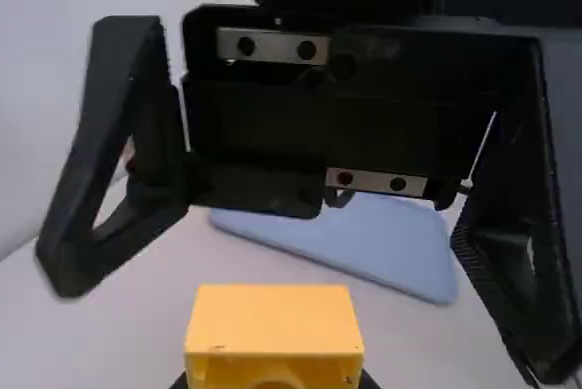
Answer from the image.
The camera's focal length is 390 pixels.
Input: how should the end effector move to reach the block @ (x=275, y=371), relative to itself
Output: 0.0 centimeters right / 2.0 centimeters up / 1.6 centimeters back.
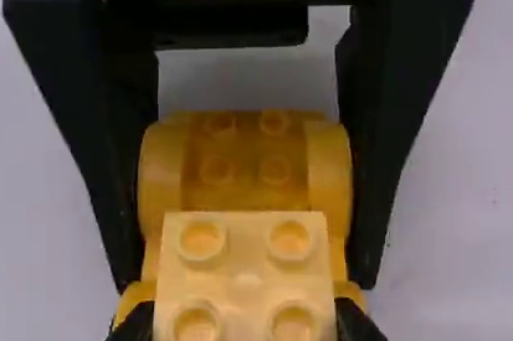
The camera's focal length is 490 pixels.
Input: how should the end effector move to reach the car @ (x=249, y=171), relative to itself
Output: 0.0 centimeters left / 1.2 centimeters up / 4.2 centimeters forward.
